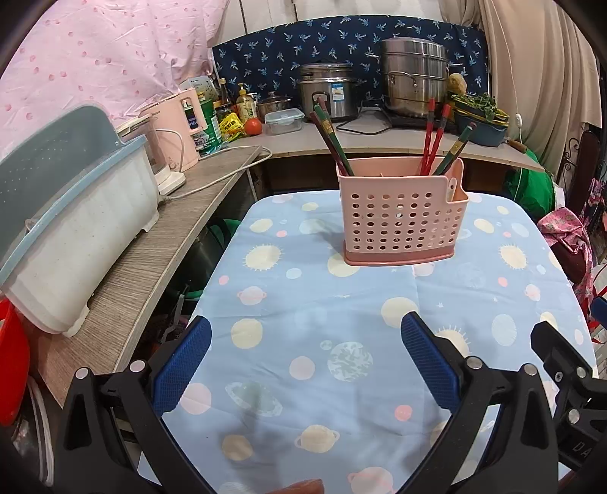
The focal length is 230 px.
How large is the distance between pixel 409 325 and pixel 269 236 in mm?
357

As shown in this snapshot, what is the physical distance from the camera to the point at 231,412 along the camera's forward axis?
0.685 ft

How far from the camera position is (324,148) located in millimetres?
644

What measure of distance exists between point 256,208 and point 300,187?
15.22 inches

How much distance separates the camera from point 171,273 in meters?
0.320

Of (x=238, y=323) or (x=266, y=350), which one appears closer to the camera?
(x=266, y=350)

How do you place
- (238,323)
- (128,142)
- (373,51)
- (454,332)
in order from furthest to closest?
(373,51) > (128,142) > (238,323) > (454,332)

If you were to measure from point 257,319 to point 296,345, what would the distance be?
0.227 ft

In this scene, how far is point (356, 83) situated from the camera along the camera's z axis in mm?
775

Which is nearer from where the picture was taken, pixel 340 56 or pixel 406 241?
pixel 406 241

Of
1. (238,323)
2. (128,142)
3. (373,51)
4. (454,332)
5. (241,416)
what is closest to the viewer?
(241,416)

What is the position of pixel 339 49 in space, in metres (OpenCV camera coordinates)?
(0.170, -0.944, 0.814)

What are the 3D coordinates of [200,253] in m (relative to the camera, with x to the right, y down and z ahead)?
(-0.282, 0.020, 0.592)

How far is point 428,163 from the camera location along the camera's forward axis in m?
0.272

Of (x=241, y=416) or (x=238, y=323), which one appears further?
(x=238, y=323)

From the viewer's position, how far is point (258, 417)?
20.4 centimetres

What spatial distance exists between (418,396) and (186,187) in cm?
61.6

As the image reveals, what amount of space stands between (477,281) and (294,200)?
0.401 m

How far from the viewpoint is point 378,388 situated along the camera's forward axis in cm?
21.1

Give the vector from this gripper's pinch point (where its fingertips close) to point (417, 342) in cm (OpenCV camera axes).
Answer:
(5.1, 0.8, -4.1)

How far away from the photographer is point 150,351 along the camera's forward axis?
0.479 metres

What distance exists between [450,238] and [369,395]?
24.7 cm

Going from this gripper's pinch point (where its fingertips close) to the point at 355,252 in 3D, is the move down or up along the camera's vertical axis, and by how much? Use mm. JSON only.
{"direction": "up", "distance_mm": 26}

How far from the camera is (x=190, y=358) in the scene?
8.4 centimetres

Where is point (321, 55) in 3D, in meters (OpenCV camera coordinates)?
(0.086, -0.927, 0.854)

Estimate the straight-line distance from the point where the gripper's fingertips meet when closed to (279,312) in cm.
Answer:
18.8

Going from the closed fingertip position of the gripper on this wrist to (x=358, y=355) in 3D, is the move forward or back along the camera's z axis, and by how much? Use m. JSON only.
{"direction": "forward", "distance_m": 0.115}
